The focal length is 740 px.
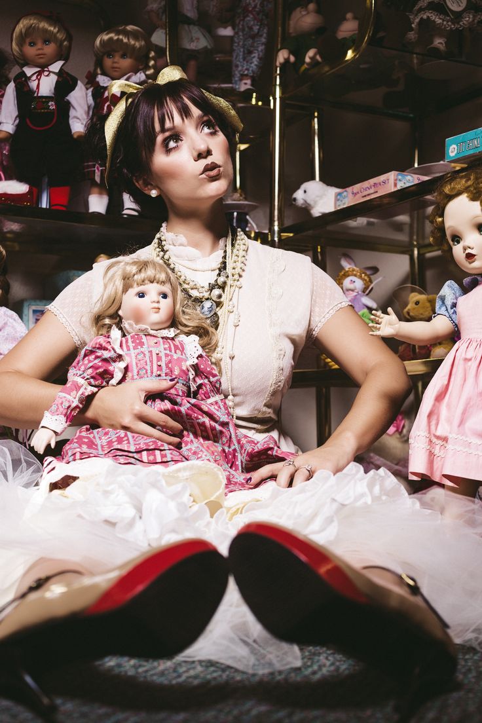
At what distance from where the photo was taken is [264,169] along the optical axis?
98.8 inches

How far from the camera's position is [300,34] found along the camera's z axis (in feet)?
6.79

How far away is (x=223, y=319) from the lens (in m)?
1.51

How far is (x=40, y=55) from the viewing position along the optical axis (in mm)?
1931

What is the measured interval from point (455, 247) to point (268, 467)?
1.81 feet

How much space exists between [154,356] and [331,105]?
1227mm

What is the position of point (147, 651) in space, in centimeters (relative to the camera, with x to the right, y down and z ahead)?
(-9, 28, 71)

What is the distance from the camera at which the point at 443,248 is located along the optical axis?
57.4 inches

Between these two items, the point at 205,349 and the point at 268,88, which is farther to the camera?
the point at 268,88

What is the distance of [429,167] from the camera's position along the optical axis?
5.49 feet

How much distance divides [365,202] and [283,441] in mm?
634

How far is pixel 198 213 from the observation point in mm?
1564

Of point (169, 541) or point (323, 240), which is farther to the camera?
point (323, 240)

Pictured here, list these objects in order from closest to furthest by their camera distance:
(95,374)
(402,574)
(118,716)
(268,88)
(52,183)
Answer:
1. (118,716)
2. (402,574)
3. (95,374)
4. (52,183)
5. (268,88)

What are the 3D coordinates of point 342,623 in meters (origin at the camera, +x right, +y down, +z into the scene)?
(0.10, 0.25, 0.71)

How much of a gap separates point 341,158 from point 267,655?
74.9 inches

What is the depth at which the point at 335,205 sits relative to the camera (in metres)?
1.98

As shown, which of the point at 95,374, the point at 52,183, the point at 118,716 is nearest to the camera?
the point at 118,716

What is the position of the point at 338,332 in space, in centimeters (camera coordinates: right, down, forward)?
(20, -6, 154)

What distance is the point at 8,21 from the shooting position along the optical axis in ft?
7.21

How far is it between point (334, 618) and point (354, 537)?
25 cm

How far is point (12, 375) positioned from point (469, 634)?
0.93 metres

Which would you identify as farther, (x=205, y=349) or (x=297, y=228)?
(x=297, y=228)
